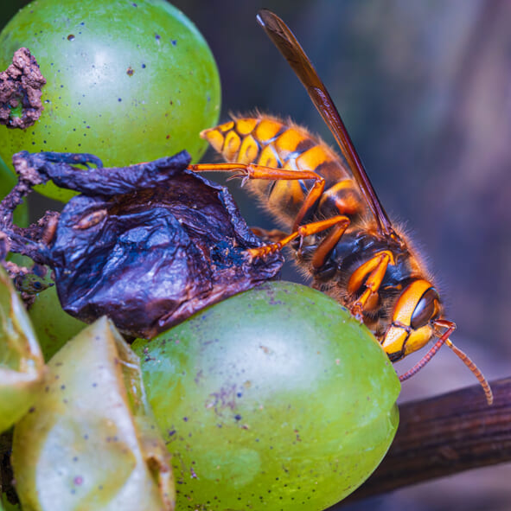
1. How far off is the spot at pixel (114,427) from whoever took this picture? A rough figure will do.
That's 3 inches.
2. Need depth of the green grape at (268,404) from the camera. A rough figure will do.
Approximately 4 inches.
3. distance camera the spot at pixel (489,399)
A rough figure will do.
Roughly 5 inches from the viewpoint.
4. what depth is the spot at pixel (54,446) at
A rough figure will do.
Looks like 3 inches.
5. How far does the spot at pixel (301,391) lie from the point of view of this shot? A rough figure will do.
Around 4 inches.
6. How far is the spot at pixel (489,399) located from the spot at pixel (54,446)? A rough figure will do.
Estimated: 2 inches.
